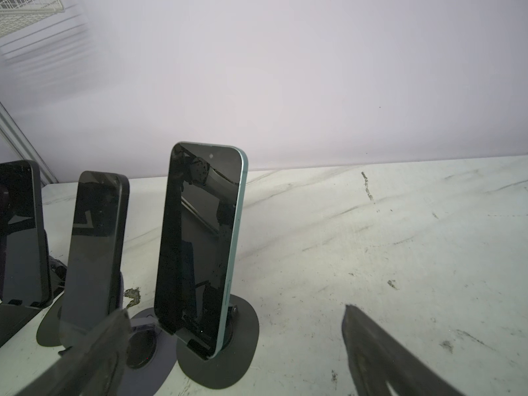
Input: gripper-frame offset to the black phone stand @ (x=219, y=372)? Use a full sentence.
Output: Using the gripper's own axes, the move from the fingertips to the black phone stand @ (x=219, y=372) is 12 millimetres left, 140 millimetres down and 51 millimetres forward.
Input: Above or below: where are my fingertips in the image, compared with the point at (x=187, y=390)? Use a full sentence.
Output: The fingertips appear above the point at (x=187, y=390) in the image.
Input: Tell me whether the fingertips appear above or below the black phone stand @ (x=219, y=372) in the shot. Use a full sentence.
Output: The fingertips appear above the black phone stand @ (x=219, y=372) in the shot.
